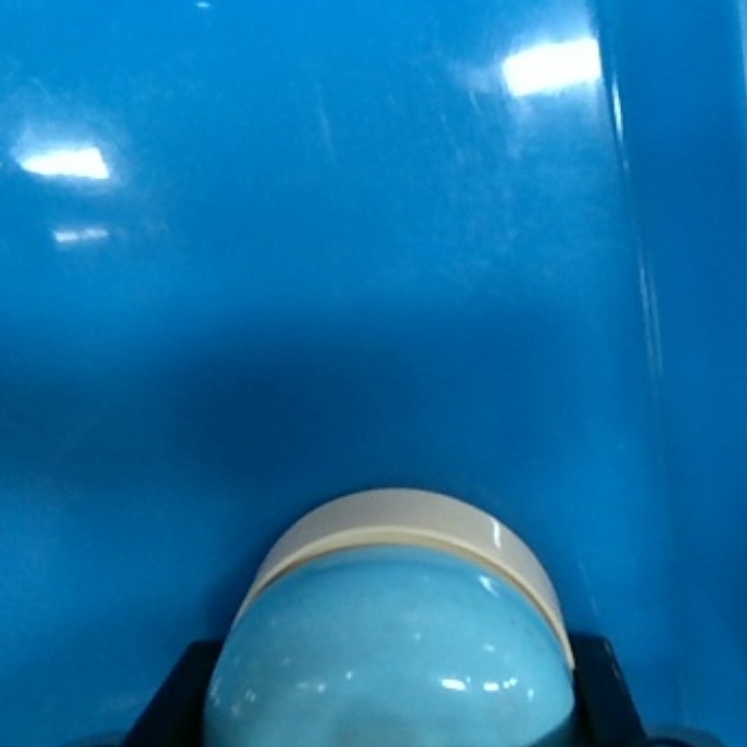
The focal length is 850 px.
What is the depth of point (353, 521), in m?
0.139
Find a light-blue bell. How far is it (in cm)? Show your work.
Position in the image: (395, 702)
Opposite edges: (210, 687), (573, 687)
Span in pixels = 573 − 210 = 363 px
Real span ≈ 5.5 cm
Depth = focal length × real span / span in pixels = 850 × 5.5 / 363 = 12.9 cm
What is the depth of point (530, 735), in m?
0.122
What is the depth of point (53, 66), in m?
0.137
